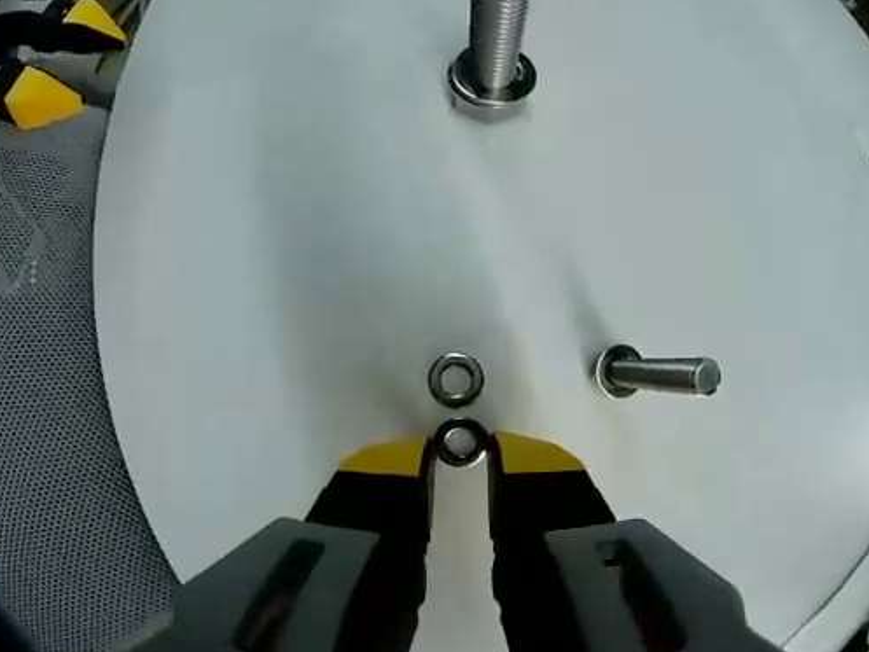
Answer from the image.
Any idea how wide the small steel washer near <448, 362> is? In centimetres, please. 2
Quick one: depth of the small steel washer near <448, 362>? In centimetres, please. 13
